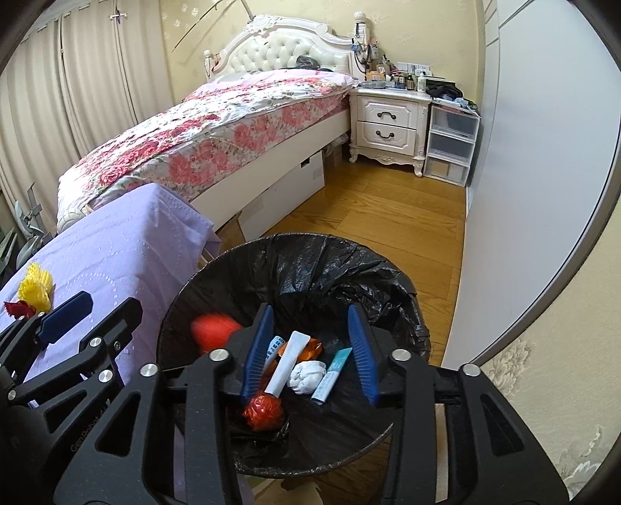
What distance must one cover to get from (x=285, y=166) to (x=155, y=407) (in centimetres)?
112.8

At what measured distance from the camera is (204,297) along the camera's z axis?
27.1cm

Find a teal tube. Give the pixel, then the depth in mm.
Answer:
(332, 375), 244 mm

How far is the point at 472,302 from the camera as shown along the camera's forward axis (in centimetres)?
57.8

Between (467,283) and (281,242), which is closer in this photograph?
(281,242)

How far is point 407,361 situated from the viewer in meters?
0.070

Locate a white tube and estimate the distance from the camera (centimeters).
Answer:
[286, 363], 25.7 centimeters

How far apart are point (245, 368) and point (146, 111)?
3246 mm

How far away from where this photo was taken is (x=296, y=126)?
1.021 m

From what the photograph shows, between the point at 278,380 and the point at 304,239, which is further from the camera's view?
the point at 304,239

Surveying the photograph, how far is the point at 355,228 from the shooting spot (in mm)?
1147

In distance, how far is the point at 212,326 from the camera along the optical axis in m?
0.250

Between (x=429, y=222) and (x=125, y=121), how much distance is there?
313.3 cm

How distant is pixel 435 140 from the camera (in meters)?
1.269

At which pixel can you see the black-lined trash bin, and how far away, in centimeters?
(403, 287), 21.5 centimeters

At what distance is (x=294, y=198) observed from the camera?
125.4 centimetres

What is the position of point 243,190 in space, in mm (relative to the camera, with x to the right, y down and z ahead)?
(-267, -239, 905)

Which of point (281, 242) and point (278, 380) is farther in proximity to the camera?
point (281, 242)

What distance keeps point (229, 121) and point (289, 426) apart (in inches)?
33.91

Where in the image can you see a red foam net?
[213,328]

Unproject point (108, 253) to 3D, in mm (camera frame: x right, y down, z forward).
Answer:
(-234, 3, 203)
